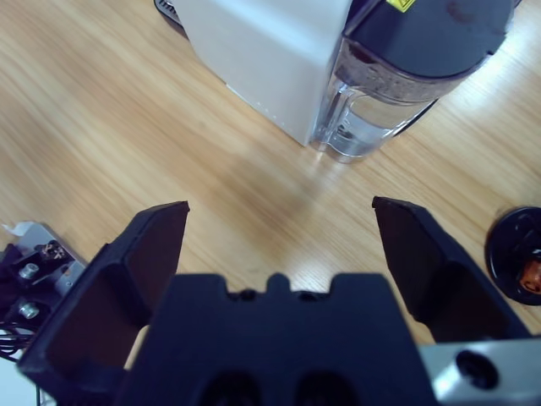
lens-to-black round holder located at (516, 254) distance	272 mm
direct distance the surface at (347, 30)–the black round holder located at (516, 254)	302 mm
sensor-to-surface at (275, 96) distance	240 mm
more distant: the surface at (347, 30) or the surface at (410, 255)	the surface at (347, 30)
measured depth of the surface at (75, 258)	292 mm
